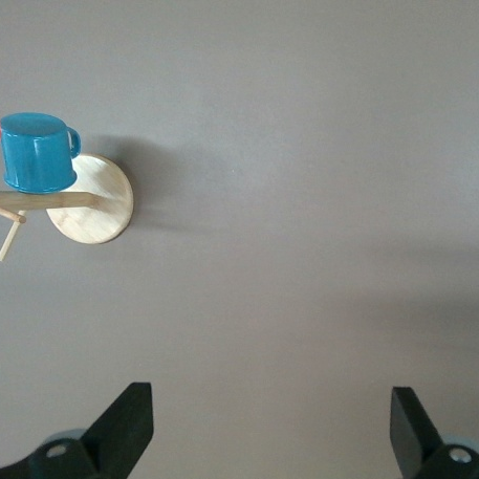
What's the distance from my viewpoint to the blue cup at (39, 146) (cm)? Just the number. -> 43.2
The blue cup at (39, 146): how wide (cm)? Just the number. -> 8.3
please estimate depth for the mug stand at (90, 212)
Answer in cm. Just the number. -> 58.5
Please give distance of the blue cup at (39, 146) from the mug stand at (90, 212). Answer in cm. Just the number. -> 16.4
